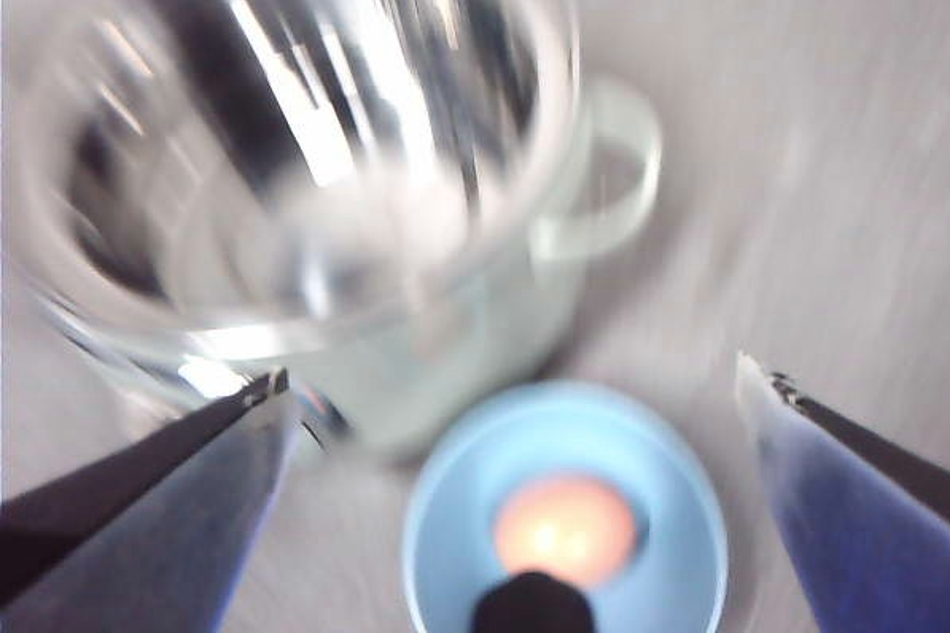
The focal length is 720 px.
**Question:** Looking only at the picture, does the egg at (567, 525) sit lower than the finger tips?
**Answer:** yes

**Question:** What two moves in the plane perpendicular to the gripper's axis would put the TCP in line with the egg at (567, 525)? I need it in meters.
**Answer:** 0.019 meters right, then 0.146 meters down

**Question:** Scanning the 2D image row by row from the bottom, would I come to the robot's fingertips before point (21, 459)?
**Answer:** no

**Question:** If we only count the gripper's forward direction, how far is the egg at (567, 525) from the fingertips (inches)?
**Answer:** 4.9 inches

